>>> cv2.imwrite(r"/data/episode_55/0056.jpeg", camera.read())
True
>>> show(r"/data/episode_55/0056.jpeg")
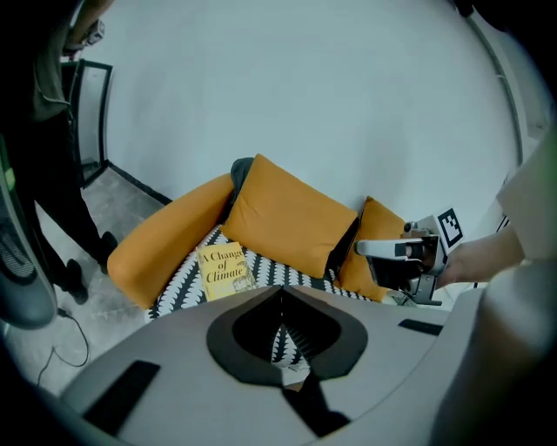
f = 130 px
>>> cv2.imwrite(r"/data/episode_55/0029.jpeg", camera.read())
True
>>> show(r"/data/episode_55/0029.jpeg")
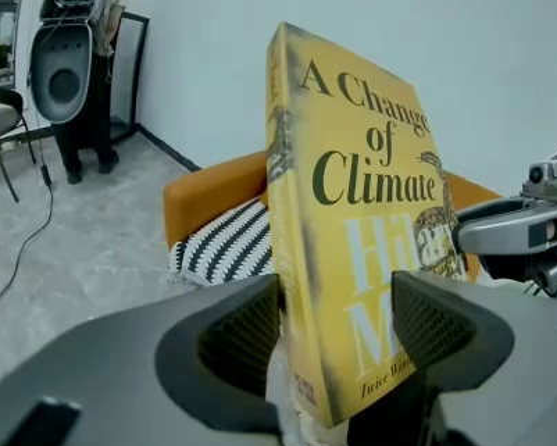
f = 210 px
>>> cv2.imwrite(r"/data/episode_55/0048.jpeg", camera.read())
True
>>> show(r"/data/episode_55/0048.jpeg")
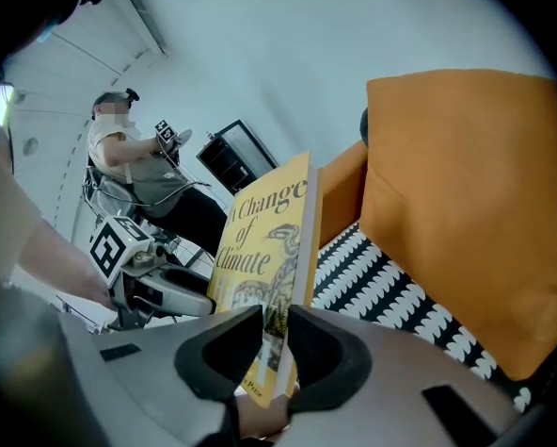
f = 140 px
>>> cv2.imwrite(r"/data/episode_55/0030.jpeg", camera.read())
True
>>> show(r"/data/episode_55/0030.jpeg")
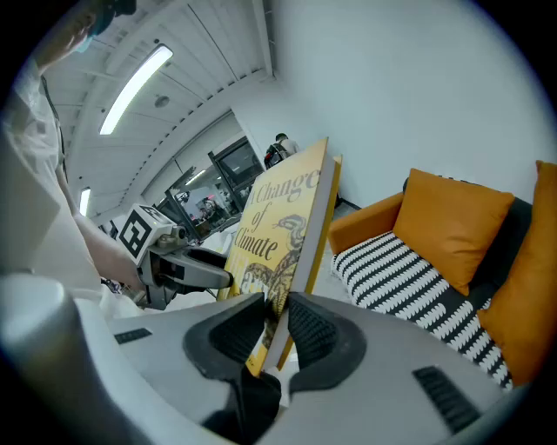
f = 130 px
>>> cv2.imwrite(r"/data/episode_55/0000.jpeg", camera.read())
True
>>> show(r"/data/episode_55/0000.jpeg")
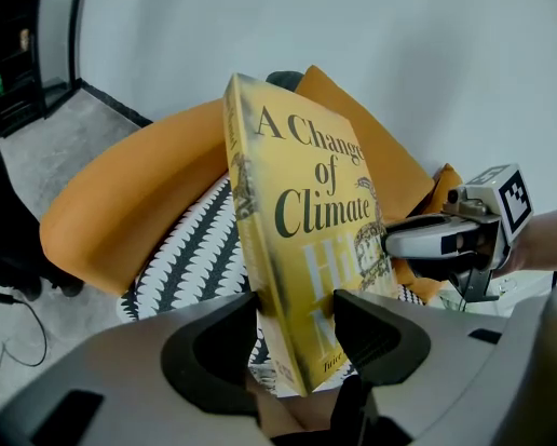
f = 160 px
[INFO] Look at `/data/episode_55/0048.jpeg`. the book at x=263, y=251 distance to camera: 4.9 inches
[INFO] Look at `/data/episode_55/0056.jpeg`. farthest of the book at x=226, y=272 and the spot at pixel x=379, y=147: The spot at pixel x=379, y=147
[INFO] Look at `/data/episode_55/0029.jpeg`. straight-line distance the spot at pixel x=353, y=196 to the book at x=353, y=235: 0.9 inches
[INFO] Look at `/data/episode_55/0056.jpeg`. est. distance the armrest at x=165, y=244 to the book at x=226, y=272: 7.7 inches
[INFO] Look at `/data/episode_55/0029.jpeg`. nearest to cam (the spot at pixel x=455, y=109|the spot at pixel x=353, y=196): The spot at pixel x=353, y=196
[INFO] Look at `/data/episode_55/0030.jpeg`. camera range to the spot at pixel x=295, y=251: 4.3 inches
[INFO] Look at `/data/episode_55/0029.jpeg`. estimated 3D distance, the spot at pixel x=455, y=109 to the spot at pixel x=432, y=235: 29.8 inches
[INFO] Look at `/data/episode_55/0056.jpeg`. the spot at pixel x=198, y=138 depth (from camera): 25.8 inches
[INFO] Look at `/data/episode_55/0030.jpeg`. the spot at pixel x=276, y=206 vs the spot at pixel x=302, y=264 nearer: The spot at pixel x=302, y=264
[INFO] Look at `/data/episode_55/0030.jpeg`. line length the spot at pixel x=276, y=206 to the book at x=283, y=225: 1.0 inches
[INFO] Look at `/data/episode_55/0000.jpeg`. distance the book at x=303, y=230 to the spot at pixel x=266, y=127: 2.9 inches
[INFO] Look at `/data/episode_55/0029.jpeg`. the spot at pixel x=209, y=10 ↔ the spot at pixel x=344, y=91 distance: 54.3 inches
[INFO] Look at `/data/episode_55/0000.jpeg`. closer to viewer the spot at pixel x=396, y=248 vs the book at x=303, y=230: The book at x=303, y=230
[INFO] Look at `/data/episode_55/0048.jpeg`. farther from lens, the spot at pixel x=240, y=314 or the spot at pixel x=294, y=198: The spot at pixel x=294, y=198
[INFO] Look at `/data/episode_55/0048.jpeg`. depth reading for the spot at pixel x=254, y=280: 4.7 inches
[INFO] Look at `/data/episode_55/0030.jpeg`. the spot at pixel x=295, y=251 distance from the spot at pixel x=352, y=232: 30.1 inches
